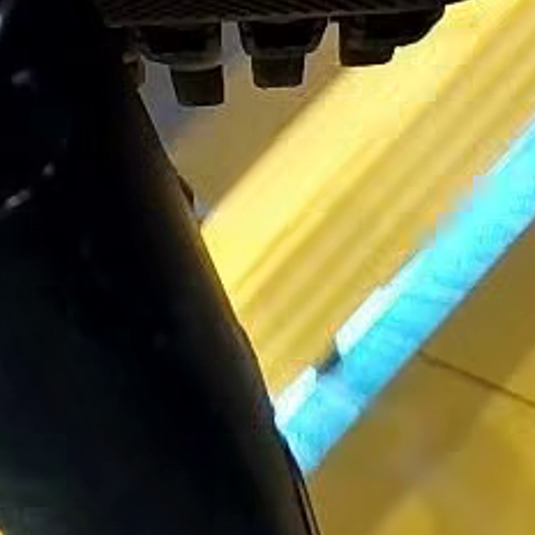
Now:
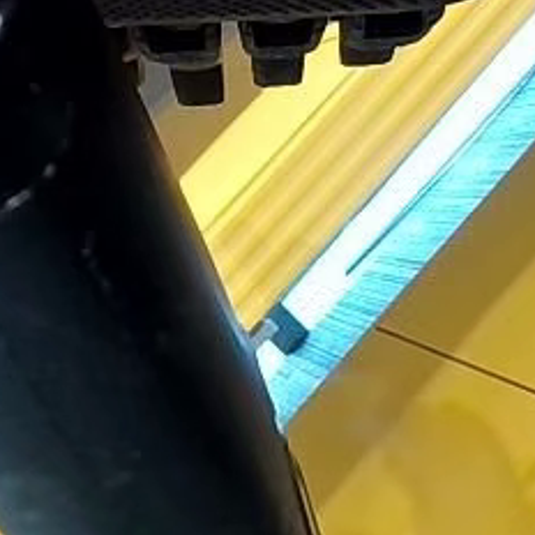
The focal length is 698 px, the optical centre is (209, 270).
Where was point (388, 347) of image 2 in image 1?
[432, 375]
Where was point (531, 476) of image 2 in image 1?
out of view
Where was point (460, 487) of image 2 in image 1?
[514, 534]
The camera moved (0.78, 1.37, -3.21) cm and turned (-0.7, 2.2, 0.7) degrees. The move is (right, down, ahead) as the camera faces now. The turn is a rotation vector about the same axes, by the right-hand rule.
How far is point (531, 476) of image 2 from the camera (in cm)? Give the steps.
Match in image 1: out of view, so can't triangulate
Depth ≈ 55.7 cm
